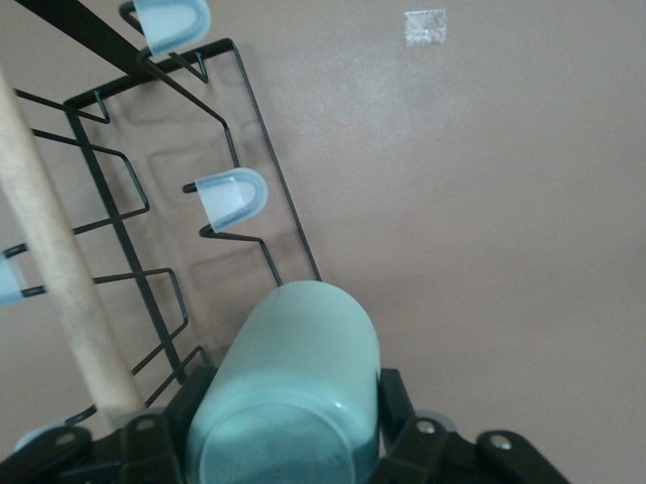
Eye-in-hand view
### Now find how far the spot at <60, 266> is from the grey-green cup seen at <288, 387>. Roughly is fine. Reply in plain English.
I'd say 9 centimeters.

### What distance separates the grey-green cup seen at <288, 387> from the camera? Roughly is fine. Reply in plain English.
Around 11 centimeters.

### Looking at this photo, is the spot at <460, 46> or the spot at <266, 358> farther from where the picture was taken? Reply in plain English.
The spot at <460, 46> is the farther one.

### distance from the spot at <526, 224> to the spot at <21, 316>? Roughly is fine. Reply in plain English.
About 40 centimeters.

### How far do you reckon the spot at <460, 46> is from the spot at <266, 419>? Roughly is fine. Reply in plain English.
roughly 28 centimeters

